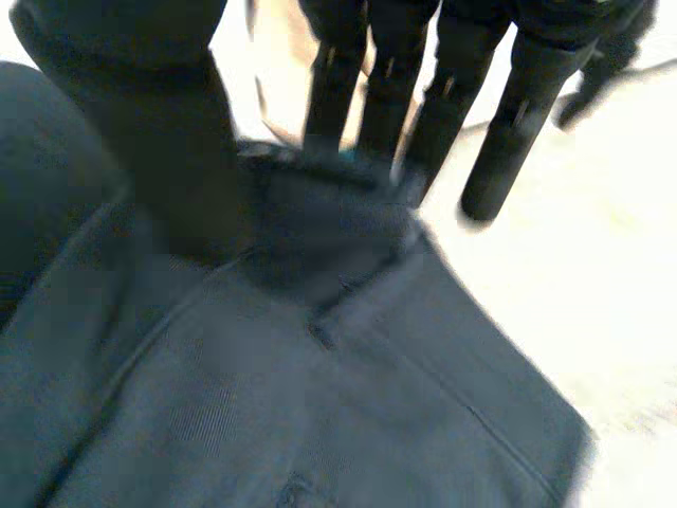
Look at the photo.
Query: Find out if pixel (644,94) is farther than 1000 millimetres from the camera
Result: no
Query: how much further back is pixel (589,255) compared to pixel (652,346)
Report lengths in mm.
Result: 93
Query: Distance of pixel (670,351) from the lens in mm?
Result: 553
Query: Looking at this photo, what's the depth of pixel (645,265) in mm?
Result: 618
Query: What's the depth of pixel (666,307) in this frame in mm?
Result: 580
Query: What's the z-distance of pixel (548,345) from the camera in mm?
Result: 619
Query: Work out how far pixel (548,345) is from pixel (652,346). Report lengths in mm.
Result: 128
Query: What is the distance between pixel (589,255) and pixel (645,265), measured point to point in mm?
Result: 74
